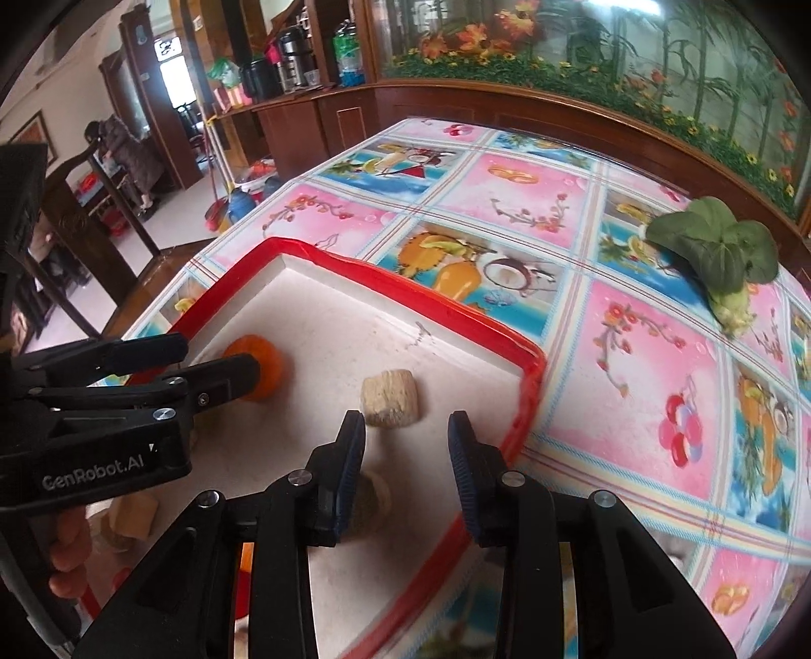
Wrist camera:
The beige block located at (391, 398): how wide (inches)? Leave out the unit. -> 1.1
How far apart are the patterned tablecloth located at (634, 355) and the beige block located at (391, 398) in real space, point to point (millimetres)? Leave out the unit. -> 148
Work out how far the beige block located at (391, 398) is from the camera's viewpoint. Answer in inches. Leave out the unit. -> 5.3
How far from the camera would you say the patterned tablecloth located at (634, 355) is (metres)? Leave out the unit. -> 0.152
